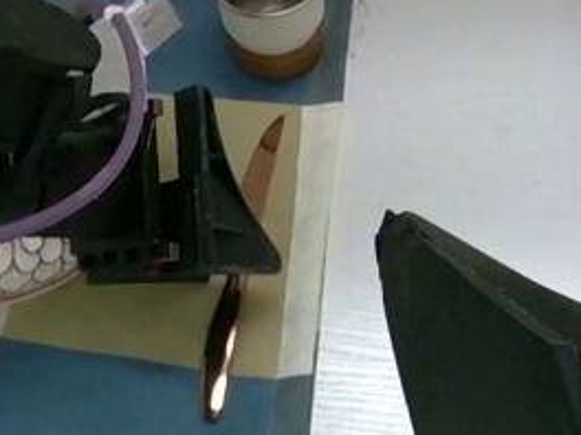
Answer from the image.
The scene depth at the point at (119,139) is 43.7 centimetres.
The camera sees the point at (414,183) at a depth of 58.6 centimetres.
The camera sees the point at (300,106) at a depth of 61.3 centimetres.
The estimated distance from the point at (119,139) to the point at (388,77) is 25.0 centimetres.
The point at (155,60) has a depth from the camera of 64.1 centimetres.
The distance between the lens and the point at (465,389) is 11.6 centimetres.
Between the point at (388,77) and the point at (45,29), the one lying at greater depth is the point at (388,77).
